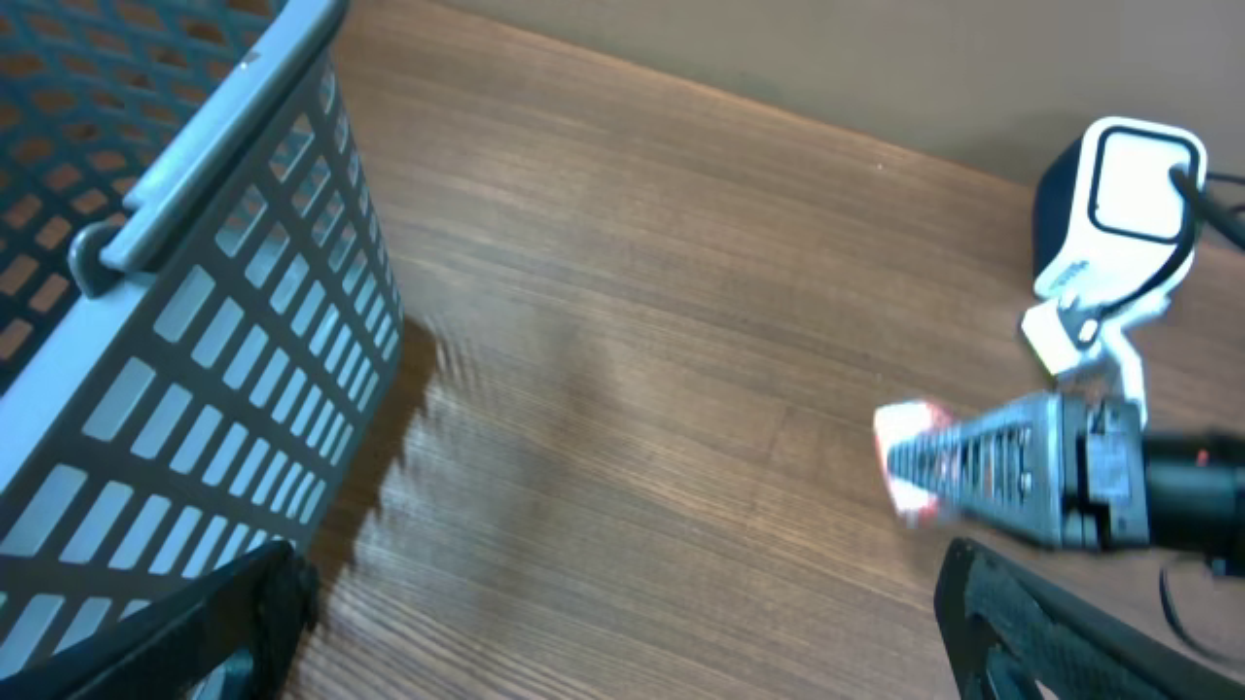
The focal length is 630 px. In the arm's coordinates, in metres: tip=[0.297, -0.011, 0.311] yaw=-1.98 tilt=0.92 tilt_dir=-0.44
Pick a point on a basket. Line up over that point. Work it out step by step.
Basket: at (201, 304)
Spot straight below the gripper: (598, 642)
Offset right in the picture ≈ -0.143 m
Offset up in the picture ≈ 0.098 m
Picture right, in the arm's axes = (cos(yaw), sin(yaw)) = (cos(-1.98), sin(-1.98)) = (-0.398, -0.917)
Picture up, in the arm's axes = (-sin(yaw), cos(yaw)) = (0.917, -0.398)
Move = offset right · picture right + offset up · picture up = -0.143 · (-0.398, -0.917) + 0.098 · (0.917, -0.398) = (0.147, 0.092) m
Target = tip + move = (0.297, -0.011) + (0.147, 0.092) = (0.444, 0.081) m
Length of the move = √(0.147² + 0.092²) = 0.173 m
Lined up already (within 0.02 m)? 0.173 ≥ 0.02, so no
